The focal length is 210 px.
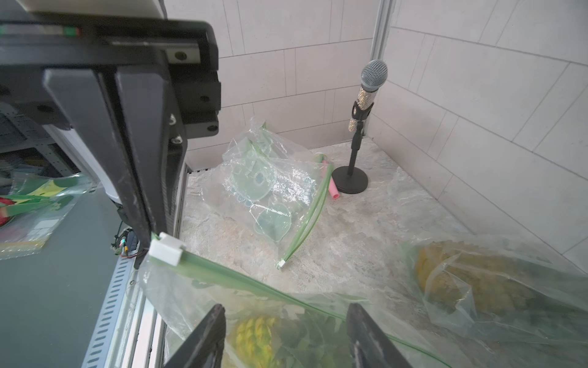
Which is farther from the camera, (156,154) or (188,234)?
(188,234)

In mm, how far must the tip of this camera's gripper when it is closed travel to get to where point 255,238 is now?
452

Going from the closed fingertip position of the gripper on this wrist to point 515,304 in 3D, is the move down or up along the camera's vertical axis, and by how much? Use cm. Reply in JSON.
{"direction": "down", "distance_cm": 10.1}

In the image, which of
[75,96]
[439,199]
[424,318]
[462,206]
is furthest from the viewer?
[439,199]

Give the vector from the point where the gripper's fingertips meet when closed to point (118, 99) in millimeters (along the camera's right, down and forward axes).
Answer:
(-85, -96, 10)

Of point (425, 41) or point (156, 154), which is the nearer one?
point (156, 154)

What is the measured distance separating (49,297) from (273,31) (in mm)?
851

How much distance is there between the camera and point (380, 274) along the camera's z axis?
1.487ft

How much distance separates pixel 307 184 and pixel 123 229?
0.527m

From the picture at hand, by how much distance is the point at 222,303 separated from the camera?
25.6cm

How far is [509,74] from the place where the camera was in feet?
1.290

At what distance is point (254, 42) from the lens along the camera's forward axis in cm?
62.9

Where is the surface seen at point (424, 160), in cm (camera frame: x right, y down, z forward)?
(41.7, -9.5, 61.3)

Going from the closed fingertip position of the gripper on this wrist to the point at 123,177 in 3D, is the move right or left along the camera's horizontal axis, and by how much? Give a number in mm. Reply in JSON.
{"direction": "left", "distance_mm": 80}

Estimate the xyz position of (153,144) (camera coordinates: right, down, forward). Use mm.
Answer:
(-67, -24, 105)

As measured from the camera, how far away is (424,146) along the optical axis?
0.603 meters

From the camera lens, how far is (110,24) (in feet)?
0.327

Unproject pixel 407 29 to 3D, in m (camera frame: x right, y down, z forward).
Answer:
(0.348, -0.436, 0.582)

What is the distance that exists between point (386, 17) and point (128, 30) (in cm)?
79.1

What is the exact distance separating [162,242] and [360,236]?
1.619ft

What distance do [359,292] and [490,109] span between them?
45.0 cm

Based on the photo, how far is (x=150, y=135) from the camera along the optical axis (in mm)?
104

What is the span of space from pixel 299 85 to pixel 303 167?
14.65 inches

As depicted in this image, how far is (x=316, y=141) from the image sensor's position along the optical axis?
89.7 centimetres

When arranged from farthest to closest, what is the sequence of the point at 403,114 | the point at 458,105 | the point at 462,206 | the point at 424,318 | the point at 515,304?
the point at 403,114
the point at 462,206
the point at 458,105
the point at 424,318
the point at 515,304

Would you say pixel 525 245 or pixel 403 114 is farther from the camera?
pixel 403 114

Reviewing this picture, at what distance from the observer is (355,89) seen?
79.3 cm
